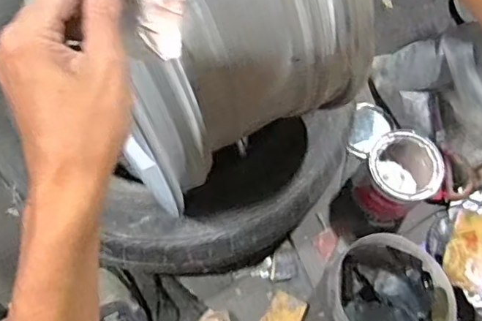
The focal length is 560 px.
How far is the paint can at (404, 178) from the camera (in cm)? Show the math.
Endpoints: (358, 207), (438, 147)
True span: about 15.2 cm
Apparent span = sqrt((438 - 358)^2 + (207 - 147)^2) = 100 px
Distance from the camera = focal length * true span / apparent span = 560 * 15.2 / 100 = 85.1 cm
